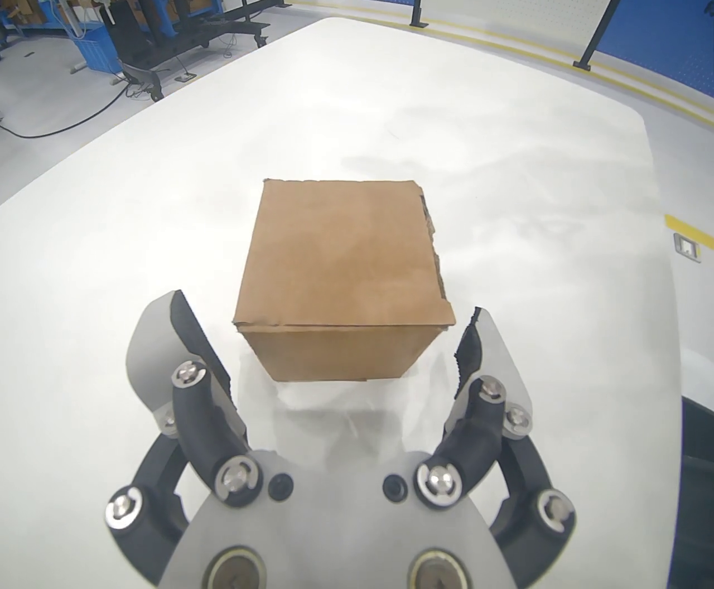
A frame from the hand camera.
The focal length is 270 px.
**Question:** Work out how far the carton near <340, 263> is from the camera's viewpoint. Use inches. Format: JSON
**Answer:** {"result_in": 4.2}

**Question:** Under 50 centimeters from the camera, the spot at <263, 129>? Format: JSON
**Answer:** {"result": true}

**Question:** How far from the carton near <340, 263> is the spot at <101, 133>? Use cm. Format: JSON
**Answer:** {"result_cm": 213.8}

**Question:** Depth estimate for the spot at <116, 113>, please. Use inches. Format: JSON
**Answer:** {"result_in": 60.5}

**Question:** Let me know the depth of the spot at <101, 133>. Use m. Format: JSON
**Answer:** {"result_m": 1.429}

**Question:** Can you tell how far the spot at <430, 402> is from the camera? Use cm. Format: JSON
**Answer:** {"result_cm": 16.1}

